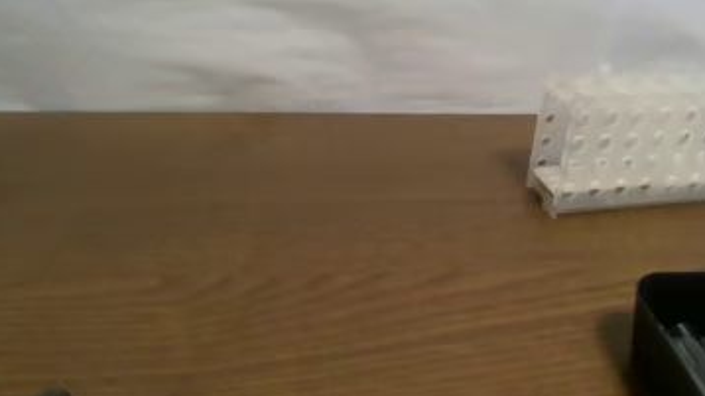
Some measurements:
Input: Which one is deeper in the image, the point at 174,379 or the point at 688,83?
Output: the point at 688,83
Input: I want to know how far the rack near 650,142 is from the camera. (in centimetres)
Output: about 45.4 cm
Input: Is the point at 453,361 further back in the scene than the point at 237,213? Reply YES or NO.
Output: NO
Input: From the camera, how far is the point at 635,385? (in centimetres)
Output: about 32.9 cm
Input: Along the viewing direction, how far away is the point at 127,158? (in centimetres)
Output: about 53.8 cm
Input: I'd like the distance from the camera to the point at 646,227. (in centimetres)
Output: about 46.2 cm
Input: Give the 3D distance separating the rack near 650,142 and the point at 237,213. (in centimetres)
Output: about 30.6 cm
